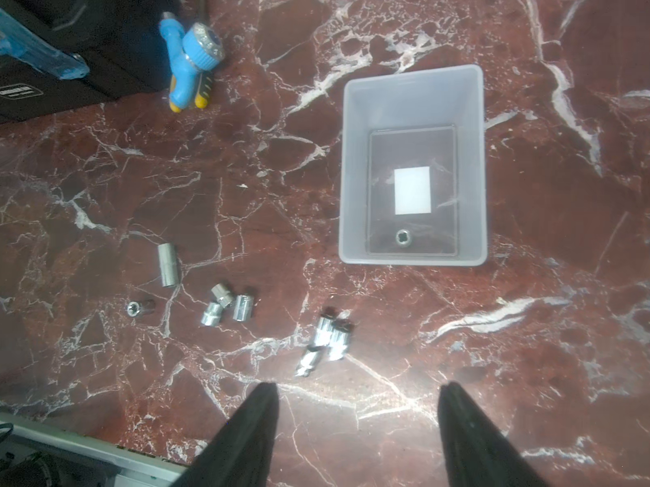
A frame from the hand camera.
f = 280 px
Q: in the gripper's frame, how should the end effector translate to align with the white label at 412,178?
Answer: Move the gripper 56 mm to the right and 15 mm up.
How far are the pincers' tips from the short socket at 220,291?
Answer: Around 257 mm to the short socket at 220,291.
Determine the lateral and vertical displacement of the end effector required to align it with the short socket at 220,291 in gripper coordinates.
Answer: To center the short socket at 220,291 on the tool axis, the gripper moves 151 mm to the left and 95 mm down.
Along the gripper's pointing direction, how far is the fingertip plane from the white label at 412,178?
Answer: 218 mm or so.
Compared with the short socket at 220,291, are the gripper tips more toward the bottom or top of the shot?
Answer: The gripper tips are nearer the bottom of the shot than the short socket at 220,291.
